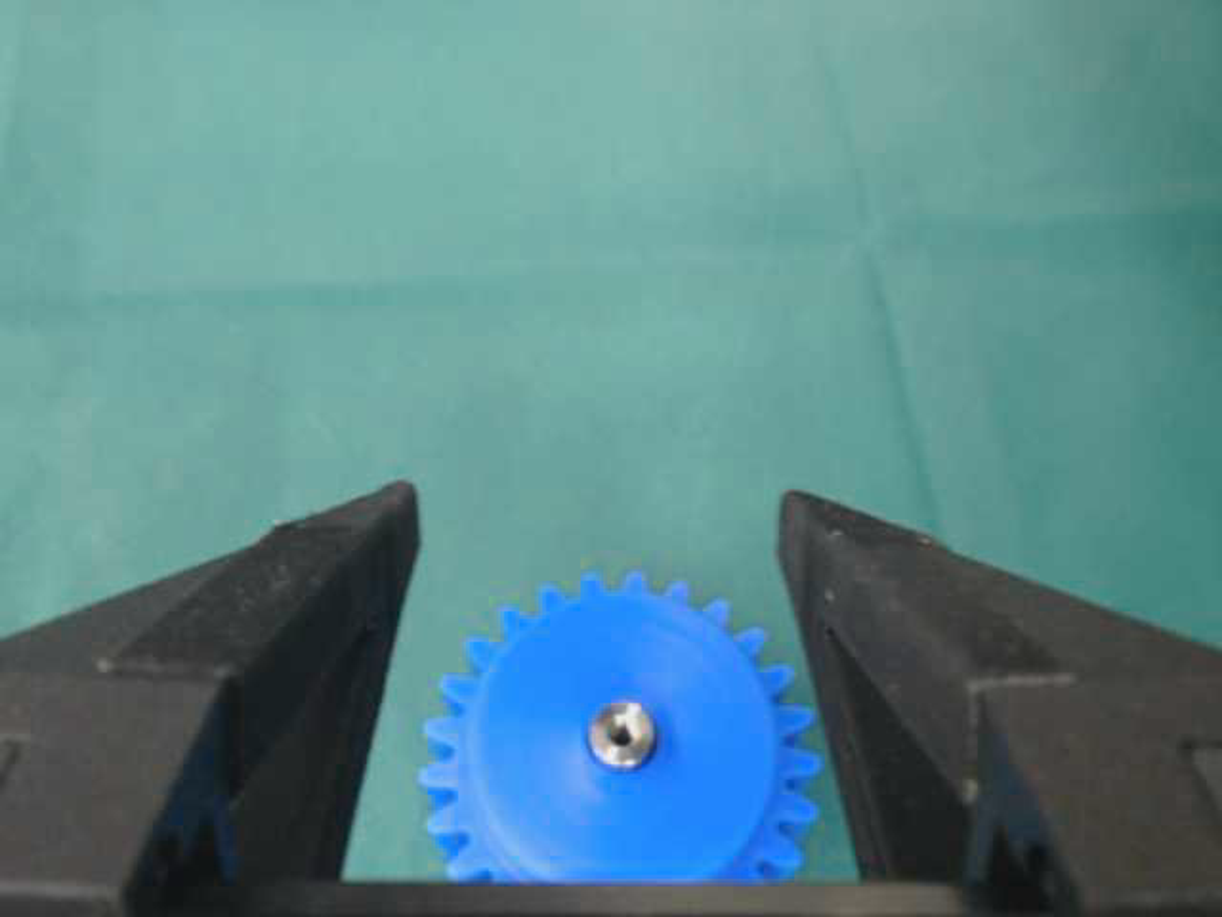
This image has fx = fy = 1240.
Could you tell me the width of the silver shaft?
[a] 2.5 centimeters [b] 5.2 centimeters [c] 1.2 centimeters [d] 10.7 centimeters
[c] 1.2 centimeters
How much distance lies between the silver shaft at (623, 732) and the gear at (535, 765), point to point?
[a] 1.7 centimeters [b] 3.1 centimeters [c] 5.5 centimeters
[a] 1.7 centimeters
